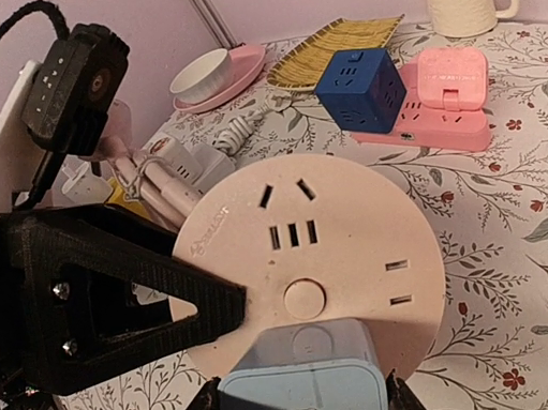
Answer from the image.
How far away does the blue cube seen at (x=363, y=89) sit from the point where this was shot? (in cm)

28.9

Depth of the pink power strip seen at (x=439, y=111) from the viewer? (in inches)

11.9

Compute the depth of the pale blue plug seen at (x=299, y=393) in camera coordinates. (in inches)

3.1

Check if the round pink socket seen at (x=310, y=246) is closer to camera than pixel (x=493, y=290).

yes

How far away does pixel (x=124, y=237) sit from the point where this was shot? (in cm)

15.7

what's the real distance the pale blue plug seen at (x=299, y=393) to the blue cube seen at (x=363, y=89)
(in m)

0.263

